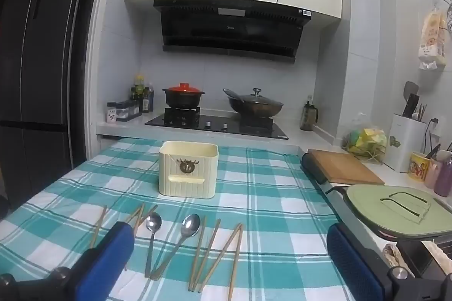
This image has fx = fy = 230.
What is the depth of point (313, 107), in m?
1.44
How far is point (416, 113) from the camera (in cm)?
80.0
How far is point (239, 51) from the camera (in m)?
1.50
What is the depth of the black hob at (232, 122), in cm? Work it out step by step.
Physical span ≈ 71.7 cm
Edge pixels: (160, 115), (279, 127)
Span in the image = √((279 − 160)² + (127 − 115)²) = 120 px
Depth = focal length × physical span / span in the image = 230 × 71.7 / 120 = 137.4 cm
